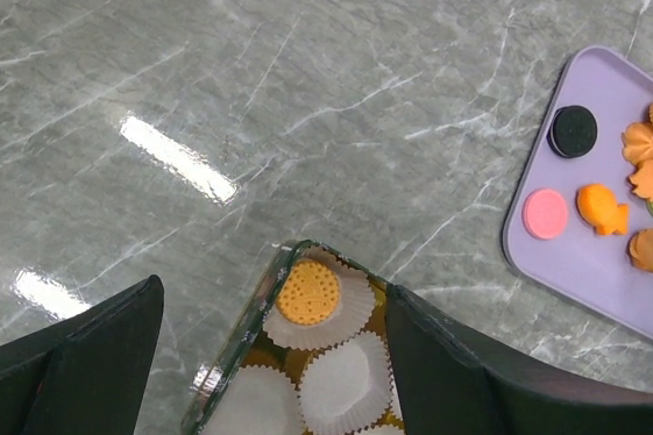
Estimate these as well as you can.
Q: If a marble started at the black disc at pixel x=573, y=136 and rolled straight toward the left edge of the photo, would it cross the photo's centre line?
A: yes
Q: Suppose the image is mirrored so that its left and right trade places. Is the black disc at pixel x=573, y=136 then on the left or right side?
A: left
